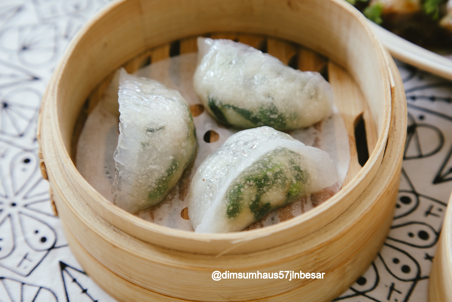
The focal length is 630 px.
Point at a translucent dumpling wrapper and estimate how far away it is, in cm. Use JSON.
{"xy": [254, 179], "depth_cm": 25.6}
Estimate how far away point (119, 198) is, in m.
0.26
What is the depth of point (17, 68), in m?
0.36
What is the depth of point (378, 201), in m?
0.25
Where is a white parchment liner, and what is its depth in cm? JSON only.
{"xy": [175, 199], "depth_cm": 27.5}
